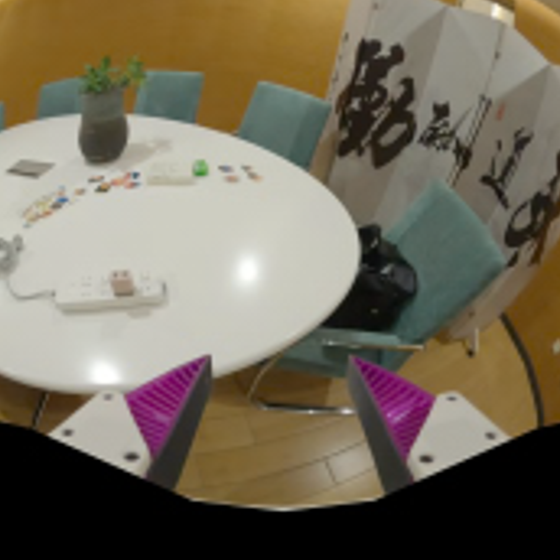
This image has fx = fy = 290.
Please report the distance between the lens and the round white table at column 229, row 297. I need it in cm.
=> Close to 56.0 centimeters.
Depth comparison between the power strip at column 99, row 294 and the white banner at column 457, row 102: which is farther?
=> The white banner sits farther back.
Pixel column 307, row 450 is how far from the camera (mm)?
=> Depth: 1075 millimeters.
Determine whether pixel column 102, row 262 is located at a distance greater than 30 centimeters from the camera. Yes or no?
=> yes
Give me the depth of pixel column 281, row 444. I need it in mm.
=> It's roughly 1079 millimeters from the lens.
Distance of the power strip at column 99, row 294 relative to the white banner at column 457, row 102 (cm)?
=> Looks like 162.6 centimeters.
